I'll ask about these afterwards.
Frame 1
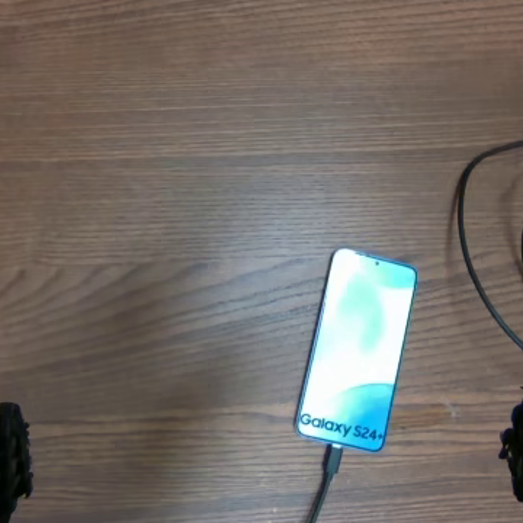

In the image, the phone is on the right.
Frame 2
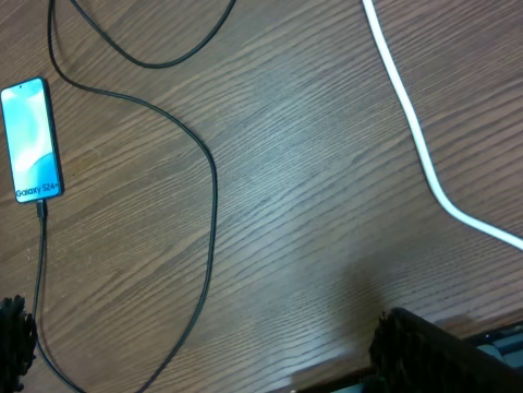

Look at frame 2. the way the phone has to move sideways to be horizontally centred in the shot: right.
